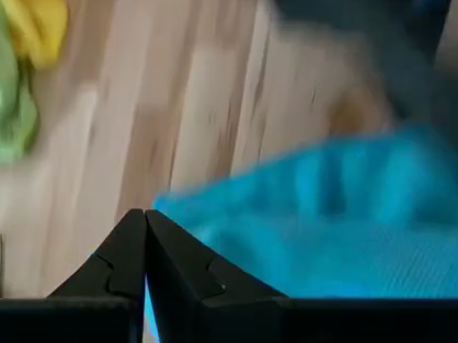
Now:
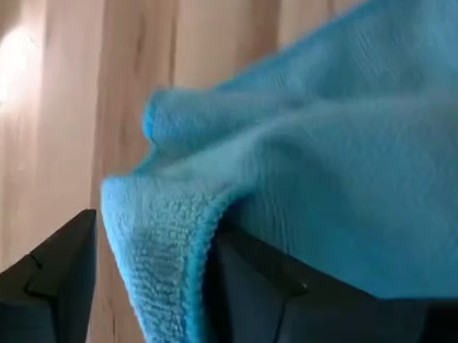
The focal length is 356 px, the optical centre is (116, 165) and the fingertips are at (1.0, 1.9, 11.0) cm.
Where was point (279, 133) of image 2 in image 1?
[225, 231]
